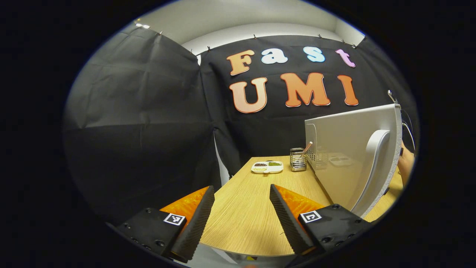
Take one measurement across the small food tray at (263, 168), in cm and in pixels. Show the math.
Real span ~ 16.2 cm
Opposite edges: (251, 167), (283, 167)
Span in the image = 283 - 251 = 32 px
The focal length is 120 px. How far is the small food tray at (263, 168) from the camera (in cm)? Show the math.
Distance from the camera = focal length * real span / span in the image = 120 * 16.2 / 32 = 60.8 cm
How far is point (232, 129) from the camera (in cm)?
103.1
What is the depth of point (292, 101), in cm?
78.8
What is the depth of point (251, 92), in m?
0.884
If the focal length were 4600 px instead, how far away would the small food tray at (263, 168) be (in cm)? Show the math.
Distance from the camera = focal length * real span / span in the image = 4600 * 16.2 / 32 = 2328.8 cm
